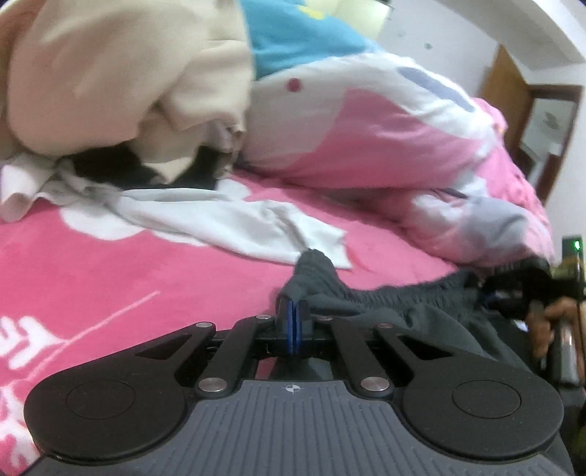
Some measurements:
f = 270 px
Distance between the surface at <179, 183> and the white garment near <234, 223> please
In centimeters, please. Roughly is fine. Answer: 7 centimeters.
Quick one: how much further out is the quilt near <385, 121> than the cream garment near <121, 73>? In centimeters, please. Roughly is fine. Answer: 20 centimeters.
Out of the white garment near <234, 223> and the surface at <96, 135>, which one is the farther away? Answer: The white garment near <234, 223>.
